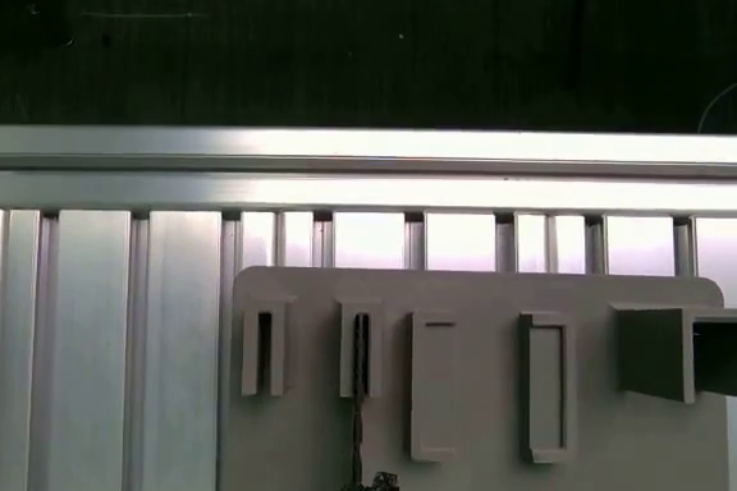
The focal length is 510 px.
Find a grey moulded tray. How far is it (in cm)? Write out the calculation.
Position in the image: (545, 421)
Edge pixels: (222, 418), (725, 432)
Apparent size = √((725 − 222)² + (432 − 418)²) = 503 px
Physical size ≈ 21.2 cm
Distance from the camera = focal length × physical size / apparent size = 510 × 21.2 / 503 = 21.5 cm
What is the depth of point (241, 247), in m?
0.218
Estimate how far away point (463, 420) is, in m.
0.209
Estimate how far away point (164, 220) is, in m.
0.218
